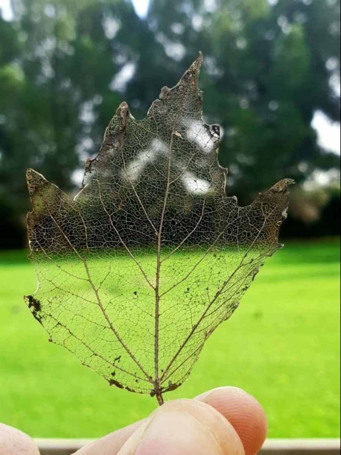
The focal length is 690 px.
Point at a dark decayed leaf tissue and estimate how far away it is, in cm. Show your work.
Location: (149, 245)
Opposite edges: (102, 374), (200, 54)
Size in the image = √((200 - 102)² + (374 - 54)²) = 335 px
Actual size ≈ 7.5 cm
Depth = focal length · actual size / size in the image = 690 · 7.5 / 335 = 15.4 cm
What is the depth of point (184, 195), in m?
0.157
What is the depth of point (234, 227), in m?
0.156
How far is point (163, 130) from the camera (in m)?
0.153
